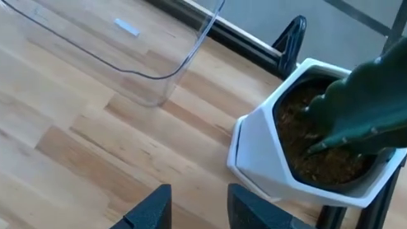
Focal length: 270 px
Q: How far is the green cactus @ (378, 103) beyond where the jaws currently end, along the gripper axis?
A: 7.2 cm
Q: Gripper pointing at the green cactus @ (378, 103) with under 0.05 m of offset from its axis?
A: No
